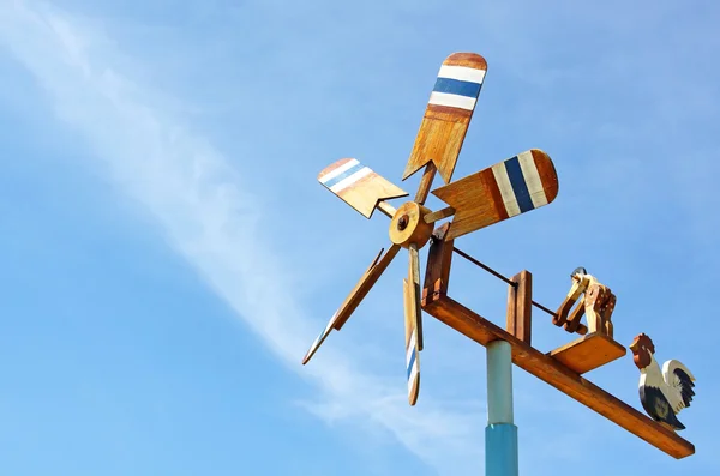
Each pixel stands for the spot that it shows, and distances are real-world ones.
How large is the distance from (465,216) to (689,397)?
3.62 m

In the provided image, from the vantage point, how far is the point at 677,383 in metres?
9.67

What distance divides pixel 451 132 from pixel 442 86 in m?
0.55

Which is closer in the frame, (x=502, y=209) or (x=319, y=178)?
(x=502, y=209)

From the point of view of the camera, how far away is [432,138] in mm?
8289

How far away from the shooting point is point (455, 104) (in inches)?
326

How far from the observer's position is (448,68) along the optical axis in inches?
336

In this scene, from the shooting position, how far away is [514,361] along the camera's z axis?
824 cm

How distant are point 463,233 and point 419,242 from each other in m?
0.36

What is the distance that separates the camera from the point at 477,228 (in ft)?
24.7

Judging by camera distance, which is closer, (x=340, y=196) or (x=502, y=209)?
(x=502, y=209)

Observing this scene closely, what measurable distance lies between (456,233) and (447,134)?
3.04ft

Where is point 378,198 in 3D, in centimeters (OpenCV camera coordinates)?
(15, -33, 840)

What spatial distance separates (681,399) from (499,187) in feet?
11.9

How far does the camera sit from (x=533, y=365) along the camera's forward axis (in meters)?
8.27

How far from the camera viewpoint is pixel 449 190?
7.46 m

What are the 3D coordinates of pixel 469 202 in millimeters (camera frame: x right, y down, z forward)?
(799, -262, 7438)

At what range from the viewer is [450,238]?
25.6 feet

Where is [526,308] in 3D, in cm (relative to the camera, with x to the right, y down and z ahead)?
(137, 58, 843)

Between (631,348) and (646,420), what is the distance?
730mm
